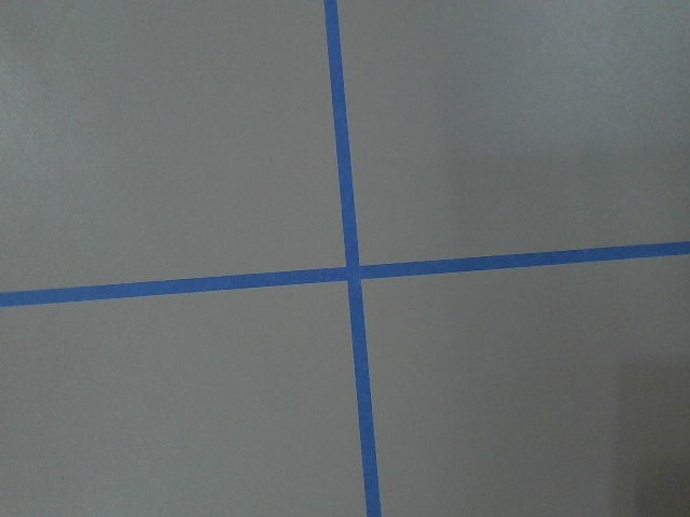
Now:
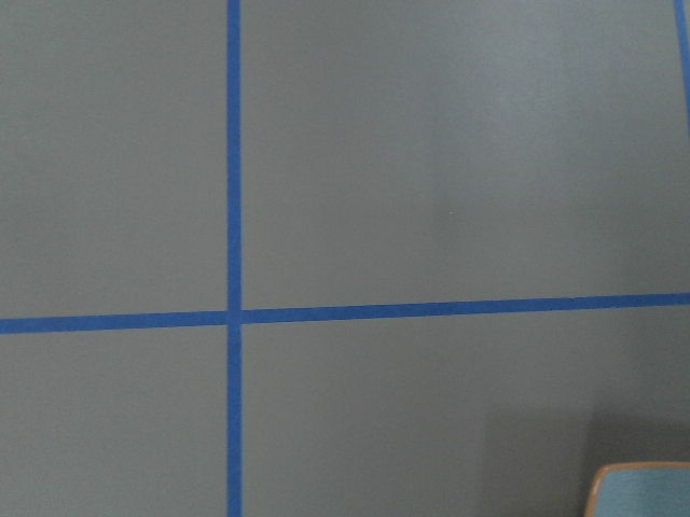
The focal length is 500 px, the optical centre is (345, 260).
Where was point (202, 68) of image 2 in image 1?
[306, 35]
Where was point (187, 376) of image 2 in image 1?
[312, 332]
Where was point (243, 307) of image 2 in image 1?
[361, 263]
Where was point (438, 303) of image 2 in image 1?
[556, 251]
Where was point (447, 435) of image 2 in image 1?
[576, 386]
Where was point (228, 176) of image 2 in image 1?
[338, 136]
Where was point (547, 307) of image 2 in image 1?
[670, 251]
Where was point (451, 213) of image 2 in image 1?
[562, 160]
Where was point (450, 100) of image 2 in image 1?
[551, 47]
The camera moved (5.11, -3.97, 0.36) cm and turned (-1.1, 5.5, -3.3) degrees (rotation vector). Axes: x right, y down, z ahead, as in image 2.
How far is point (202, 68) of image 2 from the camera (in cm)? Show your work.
Match in image 1: (306, 35)
Lens distortion: small
Without the rotation = (306, 35) rotated by (1.1, -5.5, 3.3) degrees = (270, 17)
Parallax in x = 270 − 202 = 68 px
Pixels from centre = 270 − 345 = -75 px
Depth = (focal length × move right − pixels from centre × move ahead) ÷ parallax = (500 × 5.11 − (-75) × 0.36) ÷ 68 = (2555 − (-27)) ÷ 68 = 2582 ÷ 68 = 38.0 cm
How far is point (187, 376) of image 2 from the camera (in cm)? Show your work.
Match in image 1: (312, 332)
Lens distortion: small
Without the rotation = (312, 332) rotated by (1.1, -5.5, 3.3) degrees = (260, 320)
Parallax in x = 260 − 187 = 73 px
Pixels from centre = 260 − 345 = -85 px
Depth = (focal length × move right − pixels from centre × move ahead) ÷ parallax = (500 × 5.11 − (-85) × 0.36) ÷ 73 = (2555 − (-30.6)) ÷ 73 = 2585.6 ÷ 73 = 35.4 cm
